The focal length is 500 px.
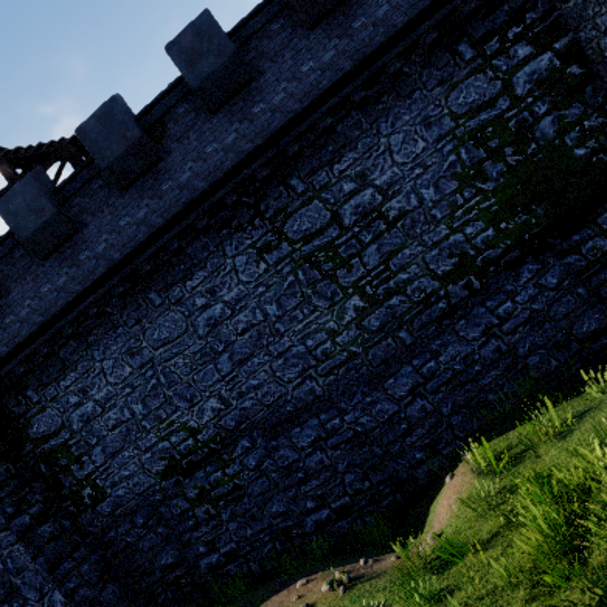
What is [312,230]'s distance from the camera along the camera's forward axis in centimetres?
1362

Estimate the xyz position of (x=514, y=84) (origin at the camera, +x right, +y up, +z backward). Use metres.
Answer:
(4.99, 5.19, -13.24)

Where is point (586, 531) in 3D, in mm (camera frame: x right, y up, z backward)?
(3238, -2661, -5893)

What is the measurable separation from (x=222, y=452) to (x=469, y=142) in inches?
416

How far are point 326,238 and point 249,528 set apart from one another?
8.43 meters

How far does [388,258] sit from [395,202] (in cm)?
142

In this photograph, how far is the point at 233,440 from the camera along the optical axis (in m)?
14.2

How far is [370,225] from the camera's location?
13586 mm

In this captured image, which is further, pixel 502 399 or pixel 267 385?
pixel 267 385

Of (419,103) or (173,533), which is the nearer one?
(419,103)

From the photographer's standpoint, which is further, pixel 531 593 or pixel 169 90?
pixel 169 90

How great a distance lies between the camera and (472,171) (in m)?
13.4

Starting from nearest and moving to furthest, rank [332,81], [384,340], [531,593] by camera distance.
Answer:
[531,593], [332,81], [384,340]

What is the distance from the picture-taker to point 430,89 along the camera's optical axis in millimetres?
13278

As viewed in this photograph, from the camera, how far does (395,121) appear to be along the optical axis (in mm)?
13356

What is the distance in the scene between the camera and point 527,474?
341 inches

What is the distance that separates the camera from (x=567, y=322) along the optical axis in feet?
42.7

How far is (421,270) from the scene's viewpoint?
44.8 ft

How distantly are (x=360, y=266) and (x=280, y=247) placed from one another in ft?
7.28

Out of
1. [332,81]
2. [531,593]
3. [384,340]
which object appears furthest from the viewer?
[384,340]

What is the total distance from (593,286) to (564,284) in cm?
68

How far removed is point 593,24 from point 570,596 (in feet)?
39.8

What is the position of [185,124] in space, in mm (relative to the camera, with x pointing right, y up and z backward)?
(-3071, 4509, -12957)
